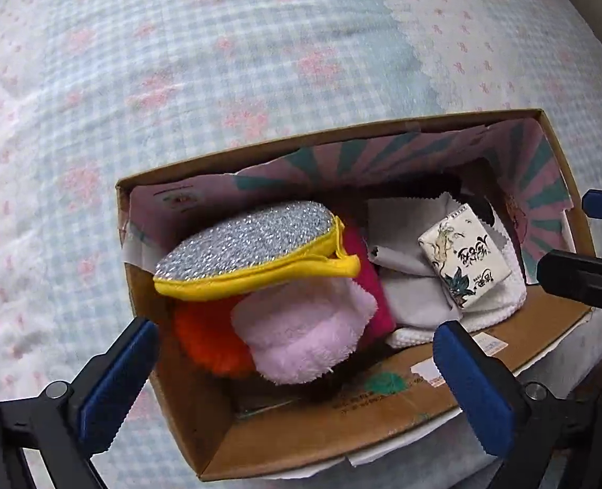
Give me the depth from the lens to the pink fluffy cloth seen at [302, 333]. Estimated at 167 mm.
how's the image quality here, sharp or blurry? Fairly clear, slightly soft
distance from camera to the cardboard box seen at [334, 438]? 162 mm or so.
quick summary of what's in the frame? An open cardboard box on a floral checked bedspread holds a silver glittery pouch with yellow trim, some fluffy and fabric items, and a small printed pack, with dark blue-padded gripper fingers around it.
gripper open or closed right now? The gripper is open, with its blue-padded fingers spread apart.
